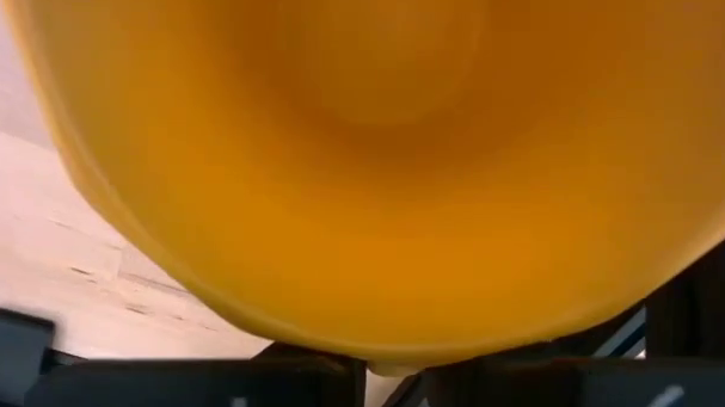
| depth reading for the point at x=212, y=300 | 6.2 cm |
| the point at x=6, y=351 ↔ the point at x=607, y=306 distance | 23.3 cm |
| the point at x=178, y=227 camera distance | 6.6 cm |
| depth reading for the point at x=6, y=351 | 16.9 cm |
| camera depth of the point at x=2, y=117 | 12.8 cm |
| less depth (the point at x=520, y=279 vs the point at x=45, y=131) | the point at x=520, y=279 |
| the point at x=607, y=306 camera distance | 6.2 cm |
